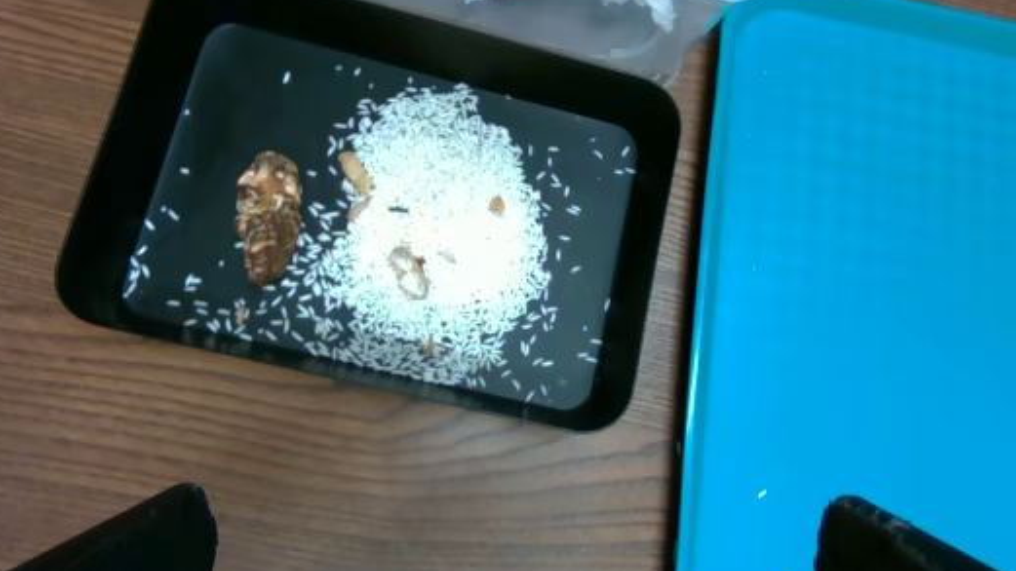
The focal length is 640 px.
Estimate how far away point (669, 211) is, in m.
0.365
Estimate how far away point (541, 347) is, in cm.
34.0
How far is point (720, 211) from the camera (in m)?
0.364
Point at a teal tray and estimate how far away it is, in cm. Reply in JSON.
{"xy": [927, 131], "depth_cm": 39.5}
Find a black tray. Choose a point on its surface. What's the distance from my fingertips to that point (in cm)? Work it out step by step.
Where the fingertips would meet: pixel (513, 520), depth ~ 9.5 cm
Black tray: pixel (240, 28), depth ~ 34.3 cm
Forward = object depth - fingertip depth = 34.3 - 9.5 = 24.8 cm
Right of the fingertips ~ -15.1 cm
Down from the fingertips ~ -18.0 cm
Distance = sqrt(forward**2 + right**2 + down**2) = sqrt(24.8**2 + (-15.1)**2 + (-18.0)**2) = 34.2 cm
